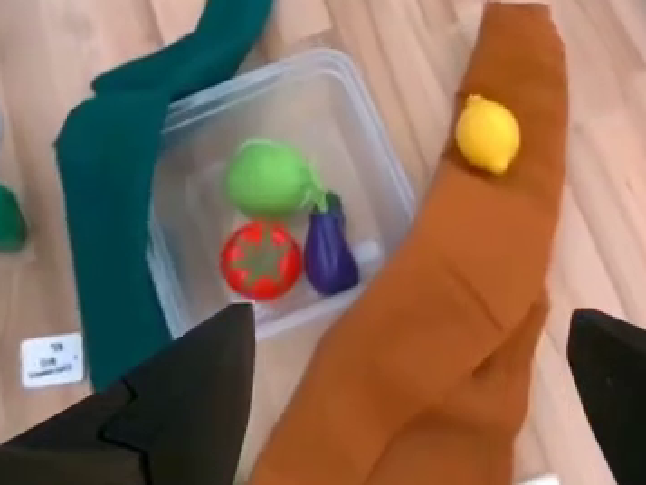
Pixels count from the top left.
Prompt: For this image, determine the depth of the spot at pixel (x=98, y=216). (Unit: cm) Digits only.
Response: 38.9

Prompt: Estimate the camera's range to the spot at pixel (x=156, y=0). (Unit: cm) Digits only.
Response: 50.0

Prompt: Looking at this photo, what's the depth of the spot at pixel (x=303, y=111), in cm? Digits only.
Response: 46.1

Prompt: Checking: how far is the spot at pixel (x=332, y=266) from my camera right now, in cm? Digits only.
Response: 39.9

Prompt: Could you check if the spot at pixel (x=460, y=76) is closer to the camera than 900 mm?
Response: Yes.

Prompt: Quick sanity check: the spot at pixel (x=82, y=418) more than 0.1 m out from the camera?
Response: No.

